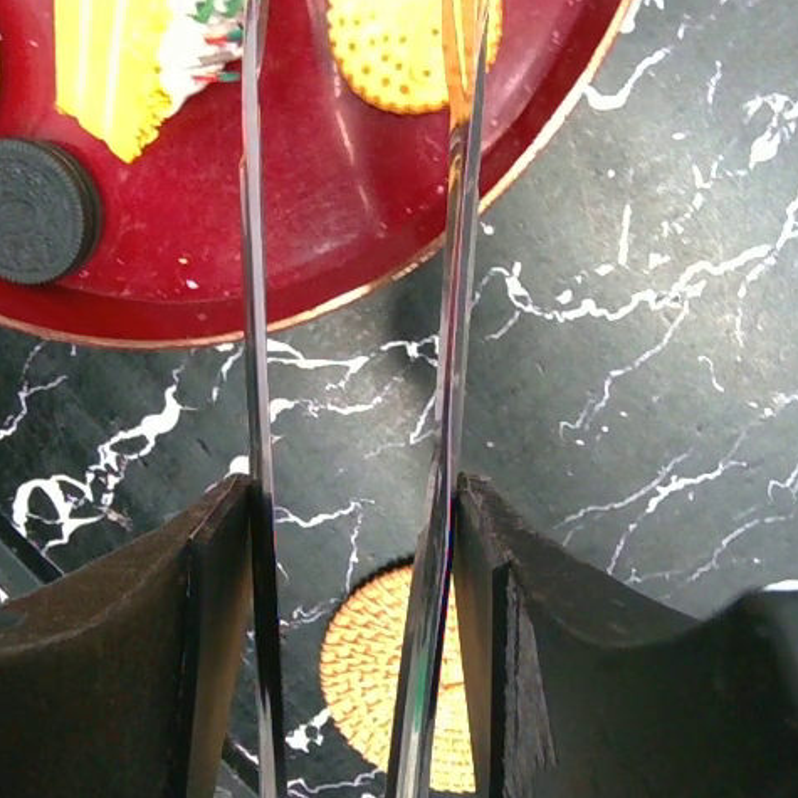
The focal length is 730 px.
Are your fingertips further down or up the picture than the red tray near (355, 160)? down
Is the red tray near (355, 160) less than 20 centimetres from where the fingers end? yes
